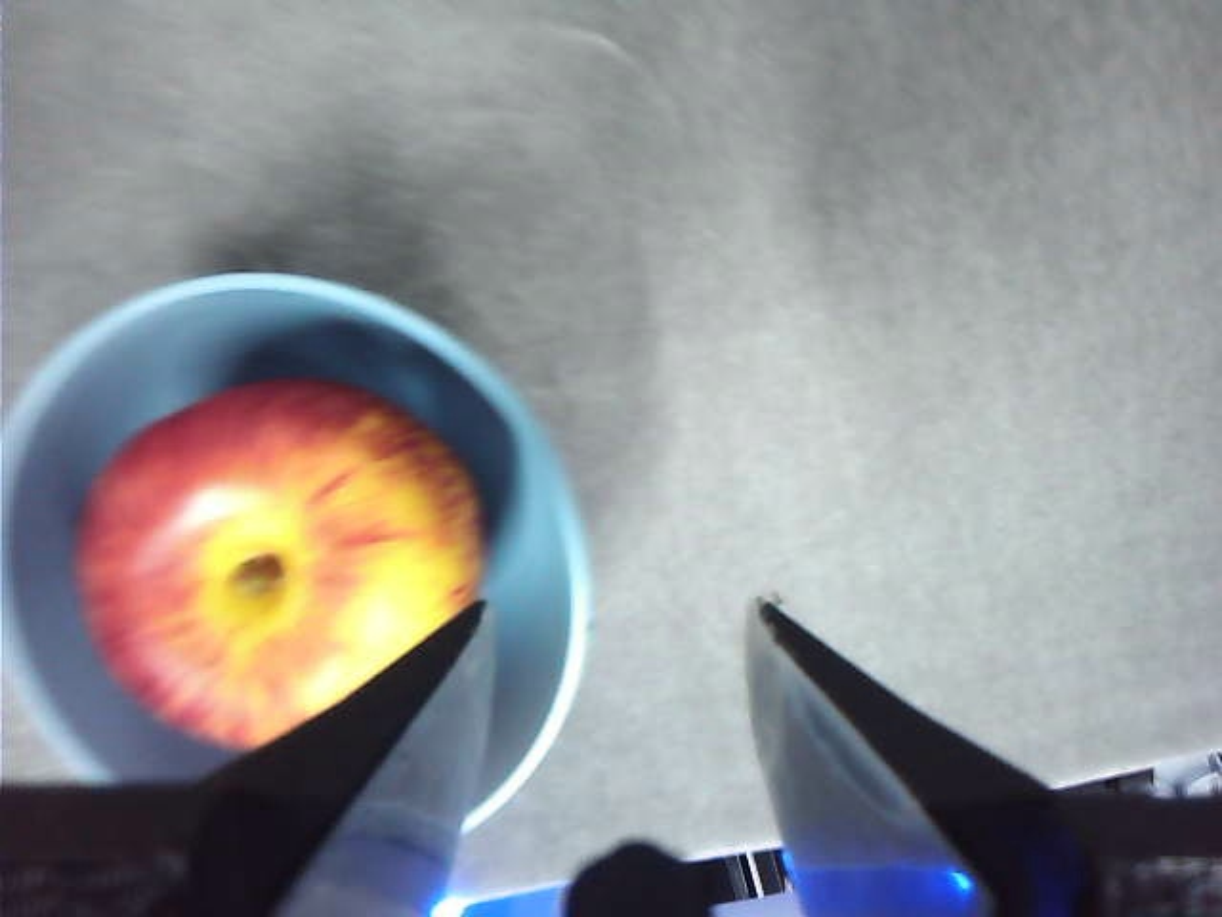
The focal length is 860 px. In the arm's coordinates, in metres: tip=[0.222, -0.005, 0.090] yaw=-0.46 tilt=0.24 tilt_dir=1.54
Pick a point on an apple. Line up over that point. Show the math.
Apple: at (277, 554)
Going straight down, the gripper lands at: (658, 505)
Error right in the picture ≈ -0.068 m
Error up in the picture ≈ 0.001 m
Picture right, in the arm's axes = (cos(yaw), sin(yaw)) = (cos(-0.46), sin(-0.46)) = (0.896, -0.444)
Picture up, in the arm's axes = (-sin(yaw), cos(yaw)) = (0.444, 0.896)
Move = error right × picture right + error up × picture up = -0.068 × (0.896, -0.444) + 0.001 × (0.444, 0.896) = (-0.060, 0.031) m
Goal = tip + move = (0.222, -0.005) + (-0.060, 0.031) = (0.162, 0.026) m
Length of the move = √((-0.060)² + 0.031²) = 0.068 m
Lined up to begin with (within 0.02 m)? 0.068 ≥ 0.02, so no
